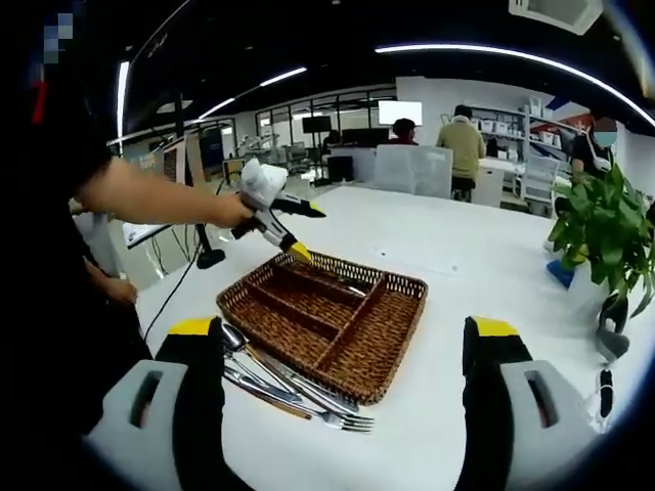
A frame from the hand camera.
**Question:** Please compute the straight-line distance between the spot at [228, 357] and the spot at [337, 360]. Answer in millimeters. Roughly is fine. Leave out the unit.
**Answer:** 194

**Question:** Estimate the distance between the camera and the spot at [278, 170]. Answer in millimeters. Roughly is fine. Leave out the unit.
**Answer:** 370

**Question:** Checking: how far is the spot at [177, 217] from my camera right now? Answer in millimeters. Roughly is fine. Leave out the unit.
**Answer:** 284

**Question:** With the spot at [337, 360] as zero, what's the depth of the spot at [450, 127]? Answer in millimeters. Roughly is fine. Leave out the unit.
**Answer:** 1561

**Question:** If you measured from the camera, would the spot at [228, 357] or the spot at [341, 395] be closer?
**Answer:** spot at [341, 395]

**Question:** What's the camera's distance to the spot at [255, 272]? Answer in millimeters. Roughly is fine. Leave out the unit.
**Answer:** 466

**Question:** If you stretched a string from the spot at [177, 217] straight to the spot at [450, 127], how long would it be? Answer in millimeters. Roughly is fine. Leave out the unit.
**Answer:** 2370

